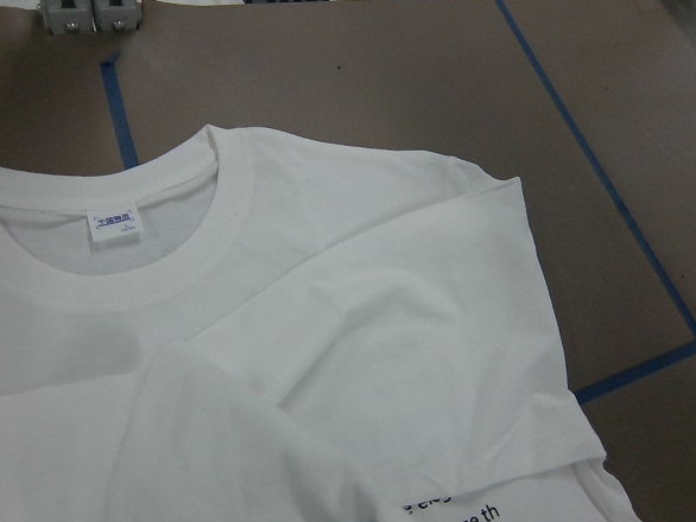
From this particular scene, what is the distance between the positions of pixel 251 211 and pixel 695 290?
0.356 metres

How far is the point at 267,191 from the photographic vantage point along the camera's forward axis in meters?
0.370

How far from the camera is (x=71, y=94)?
1.186 feet

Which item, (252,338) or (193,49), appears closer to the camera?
(252,338)

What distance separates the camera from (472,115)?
45.9 centimetres

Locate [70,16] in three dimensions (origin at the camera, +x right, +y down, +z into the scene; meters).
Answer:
(-0.195, -0.173, 0.386)

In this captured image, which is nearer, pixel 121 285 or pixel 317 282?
pixel 121 285

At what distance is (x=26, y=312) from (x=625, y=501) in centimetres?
36.1

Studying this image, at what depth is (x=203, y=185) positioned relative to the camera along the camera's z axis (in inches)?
14.11

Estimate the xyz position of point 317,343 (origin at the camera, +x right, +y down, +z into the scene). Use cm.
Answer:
(-1.8, 5.0, 33.1)

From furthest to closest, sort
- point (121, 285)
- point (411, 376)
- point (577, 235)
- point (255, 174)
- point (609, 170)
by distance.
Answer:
point (609, 170) > point (577, 235) > point (255, 174) > point (411, 376) > point (121, 285)

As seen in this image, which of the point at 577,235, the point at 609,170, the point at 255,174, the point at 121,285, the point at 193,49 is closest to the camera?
the point at 121,285

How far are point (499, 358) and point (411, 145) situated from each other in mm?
174

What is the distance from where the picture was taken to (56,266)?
31.0 centimetres

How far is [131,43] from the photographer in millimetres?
393

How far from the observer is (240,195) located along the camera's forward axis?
0.363 metres

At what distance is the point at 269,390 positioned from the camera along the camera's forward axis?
308 mm

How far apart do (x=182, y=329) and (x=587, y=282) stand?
0.959ft

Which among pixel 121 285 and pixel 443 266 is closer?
pixel 121 285

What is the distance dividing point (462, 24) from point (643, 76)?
0.197 m

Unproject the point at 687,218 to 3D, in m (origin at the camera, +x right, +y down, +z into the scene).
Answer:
(0.293, -0.036, 0.479)

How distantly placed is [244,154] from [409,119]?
13.9 cm

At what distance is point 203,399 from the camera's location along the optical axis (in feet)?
0.937
